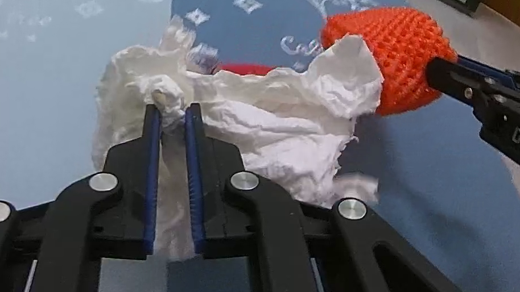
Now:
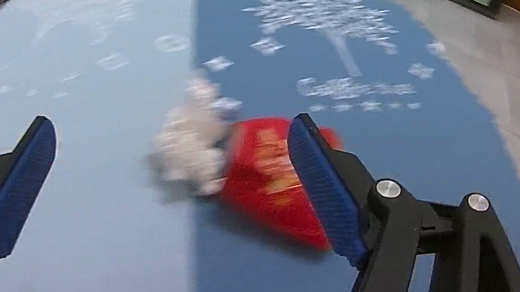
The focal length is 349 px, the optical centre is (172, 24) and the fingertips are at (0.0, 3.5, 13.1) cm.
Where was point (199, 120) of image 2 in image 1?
[176, 61]
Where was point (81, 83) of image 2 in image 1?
[55, 27]
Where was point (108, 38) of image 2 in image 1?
out of view
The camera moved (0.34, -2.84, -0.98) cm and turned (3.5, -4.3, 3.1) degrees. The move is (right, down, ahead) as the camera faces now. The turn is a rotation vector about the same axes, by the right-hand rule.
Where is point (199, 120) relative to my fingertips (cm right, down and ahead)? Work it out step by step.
Same point in image 1: (176, 61)
Lens distortion: small
Corrected for the turn = (176, 61) rotated by (-3.5, 4.3, -3.1) degrees = (205, 82)
Disparity in y = 82 - 120 = -38 px
Pixels from centre = 82 - 24 = 58 px
Depth = (focal length × move down - pixels from centre × move ahead) / disparity = (349 × (-2.84) - 58 × (-0.98)) / (-38) = (-991.16 - (-56.84)) / (-38) = -934.32 / (-38) = 24.6 cm
Right of the camera ≈ 2.0 cm
Down from the camera ≈ 7.0 cm
From the fingertips = (right, down, depth) - fingertips = (2.0, 7.0, 24.6) - (0.0, 3.5, 13.1) = (2.0, 3.5, 11.5) cm
Would the fingertips close on that exact spot? no
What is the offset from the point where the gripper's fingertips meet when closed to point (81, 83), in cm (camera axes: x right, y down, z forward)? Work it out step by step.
Same point in image 1: (55, 27)
Lens distortion: too large to triangulate
Depth by eye ≈ 31.2 cm
Right of the camera ≈ -8.4 cm
Down from the camera ≈ 5.5 cm
From the fingertips = (right, down, depth) - fingertips = (-8.4, 5.5, 31.2) - (0.0, 3.5, 13.1) = (-8.4, 2.0, 18.1) cm
Would the fingertips close on that exact spot? no
